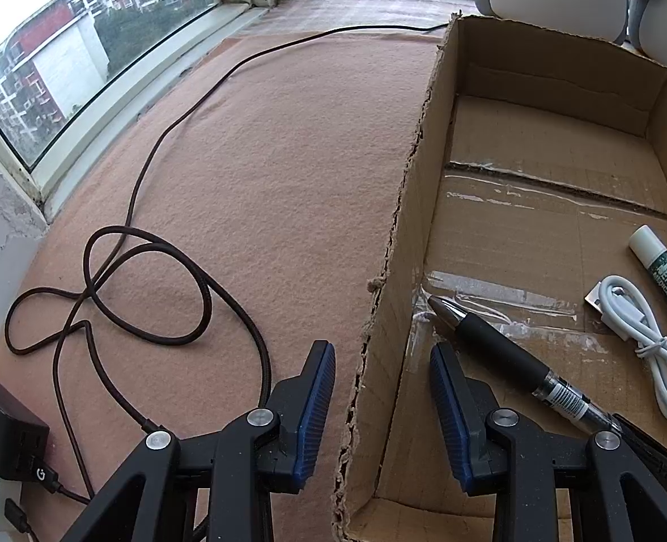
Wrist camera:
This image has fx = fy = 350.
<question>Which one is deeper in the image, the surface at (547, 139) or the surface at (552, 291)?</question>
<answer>surface at (547, 139)</answer>
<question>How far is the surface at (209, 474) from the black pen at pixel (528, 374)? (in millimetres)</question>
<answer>106</answer>
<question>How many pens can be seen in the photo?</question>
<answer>There is one pen.</answer>
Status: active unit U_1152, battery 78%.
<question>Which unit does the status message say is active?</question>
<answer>The active unit is U_1152.</answer>
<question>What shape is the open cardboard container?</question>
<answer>It is rectangular.</answer>
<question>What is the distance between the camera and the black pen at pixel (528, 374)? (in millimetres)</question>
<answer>106</answer>
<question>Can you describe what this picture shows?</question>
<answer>A black two-fingered gripper is over the edge of an open cardboard box holding a pen, a bundled white cable and a small tube, with a black cable lying on a pinkish surface near a window.</answer>
